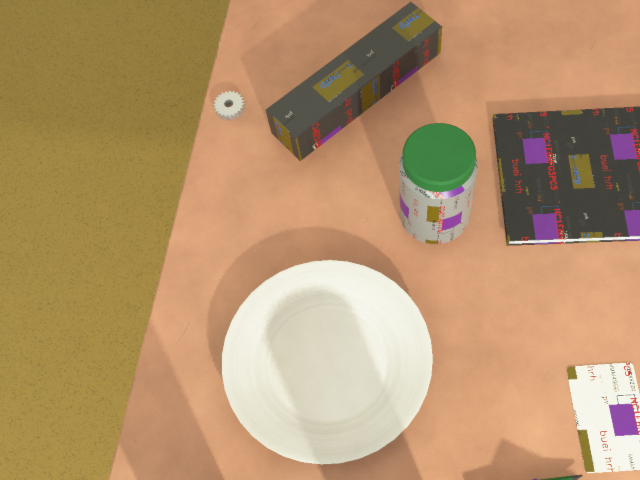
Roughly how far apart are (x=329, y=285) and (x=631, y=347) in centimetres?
25.8

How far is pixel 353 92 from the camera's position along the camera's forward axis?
2.497 feet

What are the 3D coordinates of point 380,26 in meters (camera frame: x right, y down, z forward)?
(0.059, -0.209, 0.793)

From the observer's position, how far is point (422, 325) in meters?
0.675

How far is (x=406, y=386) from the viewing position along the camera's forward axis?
0.662 meters

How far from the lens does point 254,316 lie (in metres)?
0.699

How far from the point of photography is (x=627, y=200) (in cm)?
72.2

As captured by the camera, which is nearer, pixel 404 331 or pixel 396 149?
pixel 404 331

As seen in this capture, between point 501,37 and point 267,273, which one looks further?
point 501,37

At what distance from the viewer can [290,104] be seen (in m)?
0.762

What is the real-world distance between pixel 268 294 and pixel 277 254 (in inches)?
1.98

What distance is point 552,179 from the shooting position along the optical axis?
73.8cm

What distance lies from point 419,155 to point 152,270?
103.2cm

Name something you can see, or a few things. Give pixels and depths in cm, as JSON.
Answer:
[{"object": "jar", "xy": [437, 182], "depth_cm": 63.4}, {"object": "plate", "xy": [327, 362], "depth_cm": 68.8}]

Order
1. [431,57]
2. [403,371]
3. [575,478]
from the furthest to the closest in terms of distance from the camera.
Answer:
[431,57] > [403,371] > [575,478]

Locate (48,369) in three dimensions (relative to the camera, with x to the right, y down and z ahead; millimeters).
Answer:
(-508, 242, 1514)

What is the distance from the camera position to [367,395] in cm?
67.2

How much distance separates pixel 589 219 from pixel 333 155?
0.243m
